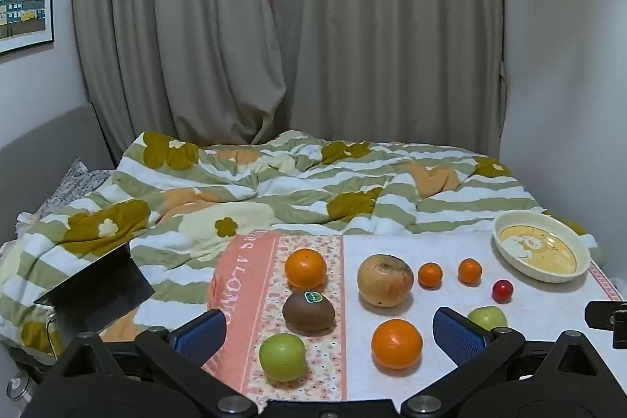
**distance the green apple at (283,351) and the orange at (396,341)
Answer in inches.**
My estimate is 4.7 in.

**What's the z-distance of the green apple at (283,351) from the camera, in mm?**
That's 314 mm.

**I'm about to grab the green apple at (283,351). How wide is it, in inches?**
Somewhere near 1.9 in.

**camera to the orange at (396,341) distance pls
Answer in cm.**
32.6 cm, roughly.

